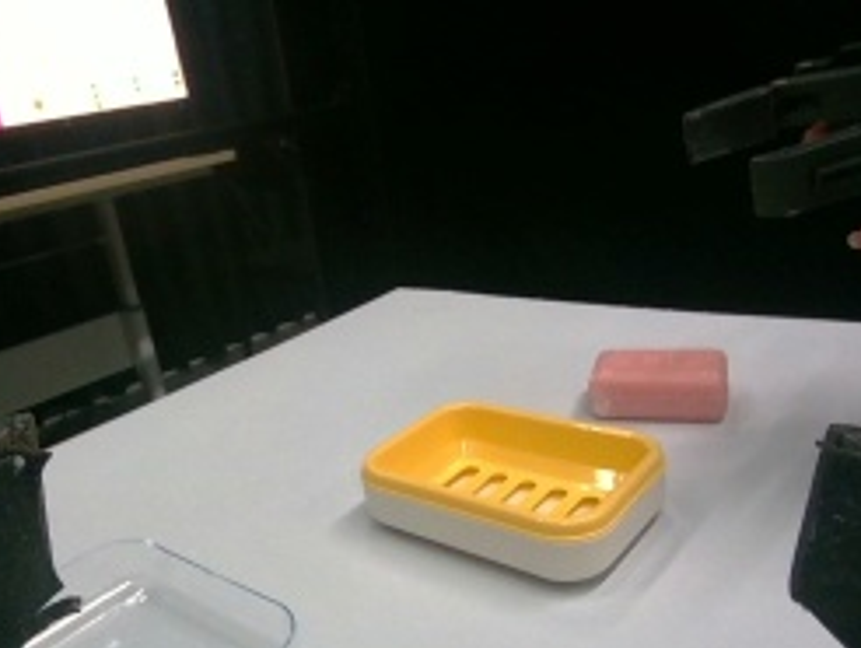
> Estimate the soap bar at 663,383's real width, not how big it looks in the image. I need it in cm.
around 4.4 centimetres
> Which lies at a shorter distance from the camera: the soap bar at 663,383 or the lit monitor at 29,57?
the soap bar
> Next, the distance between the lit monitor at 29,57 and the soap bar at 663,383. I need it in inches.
around 66.4 inches
